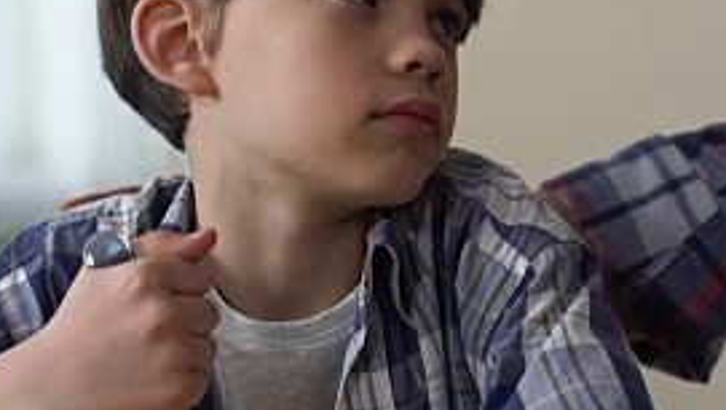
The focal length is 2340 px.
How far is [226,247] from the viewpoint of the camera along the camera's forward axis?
1566 millimetres

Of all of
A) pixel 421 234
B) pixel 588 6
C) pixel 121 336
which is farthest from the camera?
pixel 588 6

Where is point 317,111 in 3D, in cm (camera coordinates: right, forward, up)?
(-3, 149, 6)

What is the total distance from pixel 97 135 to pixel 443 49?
8.33ft

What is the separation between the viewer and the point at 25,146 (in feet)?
12.6

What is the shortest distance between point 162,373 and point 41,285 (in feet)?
0.76

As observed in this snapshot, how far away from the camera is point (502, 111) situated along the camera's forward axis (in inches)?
169

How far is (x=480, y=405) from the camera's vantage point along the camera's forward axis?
4.83 ft

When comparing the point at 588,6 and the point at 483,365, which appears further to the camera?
the point at 588,6

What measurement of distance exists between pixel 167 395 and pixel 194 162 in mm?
351

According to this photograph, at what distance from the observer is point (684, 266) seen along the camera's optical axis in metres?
1.67

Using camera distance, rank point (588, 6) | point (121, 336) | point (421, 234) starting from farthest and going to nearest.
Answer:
point (588, 6) > point (421, 234) > point (121, 336)

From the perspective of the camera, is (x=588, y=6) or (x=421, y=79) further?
(x=588, y=6)

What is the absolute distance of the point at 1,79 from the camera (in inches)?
148

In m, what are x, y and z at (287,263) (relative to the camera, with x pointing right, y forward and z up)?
(-0.05, 1.55, -0.04)

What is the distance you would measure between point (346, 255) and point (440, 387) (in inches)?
5.0

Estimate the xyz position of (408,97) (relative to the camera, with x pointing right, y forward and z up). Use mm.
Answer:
(29, 1484, 68)

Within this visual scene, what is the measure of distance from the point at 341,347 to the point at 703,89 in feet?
9.02

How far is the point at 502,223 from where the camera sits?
151 centimetres

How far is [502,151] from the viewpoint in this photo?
4303 mm

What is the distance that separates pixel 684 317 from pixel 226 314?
351mm

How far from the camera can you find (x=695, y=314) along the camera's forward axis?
5.51 ft

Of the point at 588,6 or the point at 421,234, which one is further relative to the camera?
the point at 588,6
